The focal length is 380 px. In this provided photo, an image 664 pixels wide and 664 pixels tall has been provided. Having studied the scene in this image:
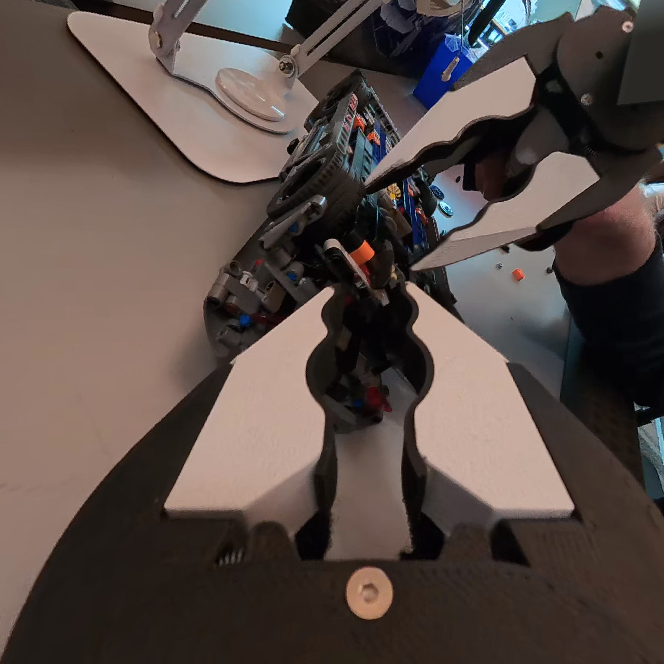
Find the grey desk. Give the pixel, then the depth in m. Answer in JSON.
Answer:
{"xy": [39, 241], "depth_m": 0.189}

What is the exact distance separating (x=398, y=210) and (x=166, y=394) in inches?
6.09

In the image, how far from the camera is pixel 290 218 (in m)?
0.156

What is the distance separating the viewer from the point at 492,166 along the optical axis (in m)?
0.225

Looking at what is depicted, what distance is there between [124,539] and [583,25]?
0.262m

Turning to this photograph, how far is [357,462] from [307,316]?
0.125m

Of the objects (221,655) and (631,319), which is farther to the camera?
(631,319)

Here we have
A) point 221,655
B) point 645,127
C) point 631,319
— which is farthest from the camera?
point 631,319

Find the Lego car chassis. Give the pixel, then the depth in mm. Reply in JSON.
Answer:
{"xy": [340, 216], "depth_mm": 163}

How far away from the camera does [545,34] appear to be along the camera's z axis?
17.8 cm

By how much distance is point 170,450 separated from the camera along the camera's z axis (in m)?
0.077

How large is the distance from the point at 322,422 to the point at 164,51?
1.082 ft

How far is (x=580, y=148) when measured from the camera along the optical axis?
0.583 ft

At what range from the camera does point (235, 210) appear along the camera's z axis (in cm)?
27.0

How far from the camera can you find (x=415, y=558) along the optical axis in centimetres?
19.4

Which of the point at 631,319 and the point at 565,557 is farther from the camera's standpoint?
the point at 631,319

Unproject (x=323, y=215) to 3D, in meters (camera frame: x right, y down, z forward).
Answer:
(-0.002, -0.049, 0.159)

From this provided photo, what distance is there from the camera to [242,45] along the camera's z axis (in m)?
0.407

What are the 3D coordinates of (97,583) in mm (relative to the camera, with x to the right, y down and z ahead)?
(-32, 35, 58)
